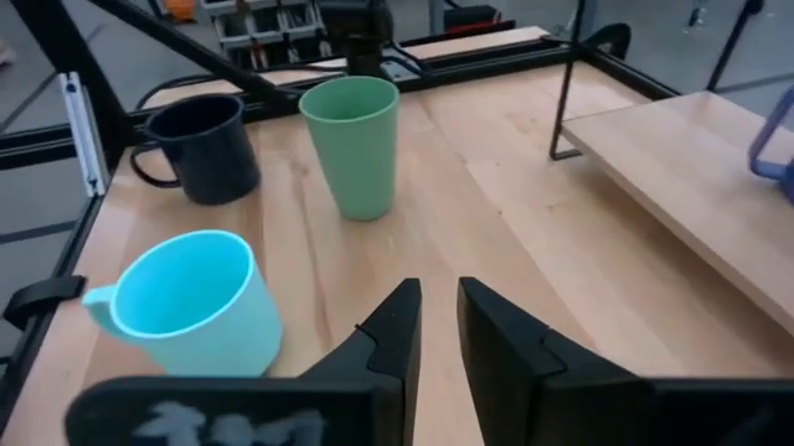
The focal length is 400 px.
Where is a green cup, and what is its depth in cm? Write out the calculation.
Position in the image: (349, 105)
Opposite edges: (349, 77), (349, 217)
Span in the image = 217 - 77 = 140 px
Actual span ~ 13.4 cm
Depth = focal length * actual span / span in the image = 400 * 13.4 / 140 = 38.3 cm
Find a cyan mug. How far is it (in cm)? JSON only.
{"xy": [186, 307], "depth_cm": 29.9}
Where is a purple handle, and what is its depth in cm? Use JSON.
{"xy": [767, 169], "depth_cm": 33.2}
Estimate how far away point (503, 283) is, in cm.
34.1
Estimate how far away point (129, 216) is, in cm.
44.2
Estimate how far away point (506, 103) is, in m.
0.571
